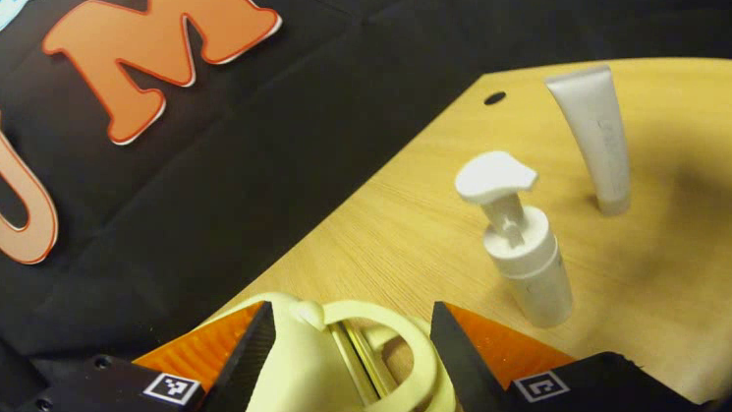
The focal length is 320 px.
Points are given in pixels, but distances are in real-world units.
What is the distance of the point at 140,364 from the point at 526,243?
214 mm

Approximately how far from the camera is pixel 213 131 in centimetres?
50.7

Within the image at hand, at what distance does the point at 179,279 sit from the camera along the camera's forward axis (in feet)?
1.902

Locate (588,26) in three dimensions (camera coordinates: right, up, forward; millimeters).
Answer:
(568, 486, 510)

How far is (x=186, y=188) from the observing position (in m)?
0.520

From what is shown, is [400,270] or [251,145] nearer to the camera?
[400,270]

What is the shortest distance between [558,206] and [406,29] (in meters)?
0.506

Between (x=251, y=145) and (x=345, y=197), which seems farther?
(x=345, y=197)

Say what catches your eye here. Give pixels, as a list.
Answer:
- wooden table (686, 253)

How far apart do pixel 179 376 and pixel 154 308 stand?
26.99 inches

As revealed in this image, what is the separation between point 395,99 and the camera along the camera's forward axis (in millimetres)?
663

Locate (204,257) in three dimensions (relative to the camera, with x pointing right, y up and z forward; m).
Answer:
(-0.333, -0.127, 0.589)

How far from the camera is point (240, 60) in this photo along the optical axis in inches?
18.93

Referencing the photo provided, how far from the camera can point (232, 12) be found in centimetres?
42.7

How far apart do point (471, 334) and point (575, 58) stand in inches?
32.34

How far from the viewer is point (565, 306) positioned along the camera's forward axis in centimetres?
22.6

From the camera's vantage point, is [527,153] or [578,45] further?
[578,45]

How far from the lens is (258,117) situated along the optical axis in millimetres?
539
